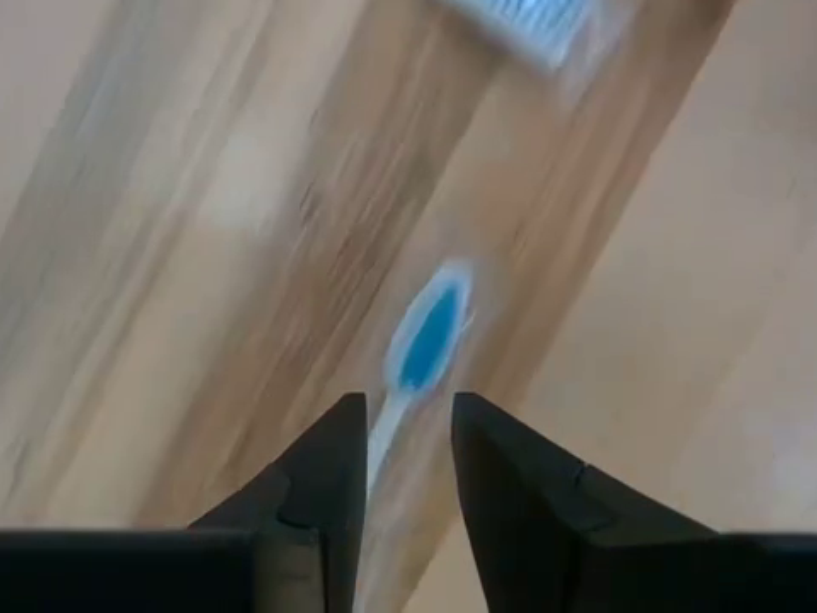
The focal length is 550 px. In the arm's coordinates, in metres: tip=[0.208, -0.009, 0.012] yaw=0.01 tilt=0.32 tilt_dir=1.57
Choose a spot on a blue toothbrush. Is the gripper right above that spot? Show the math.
Blue toothbrush: pixel (428, 338)
Spot straight below the gripper: (409, 387)
Offset right in the image: about 0.004 m
Offset up in the image: about 0.012 m
Image right, in the arm's axes = (cos(yaw), sin(yaw)) = (cos(0.01), sin(0.01)) = (1.000, 0.010)
Image up, in the arm's axes = (-sin(yaw), cos(yaw)) = (-0.010, 1.000)
Move = offset right * image right + offset up * image up = 0.004 * (1.000, 0.010) + 0.012 * (-0.010, 1.000) = (0.004, 0.012) m
Goal = tip + move = (0.208, -0.009) + (0.004, 0.012) = (0.212, 0.003) m
Length of the move = sqrt(0.004^2 + 0.012^2) = 0.013 m
Lined up (within 0.02 m)? 0.013 < 0.02, so yes
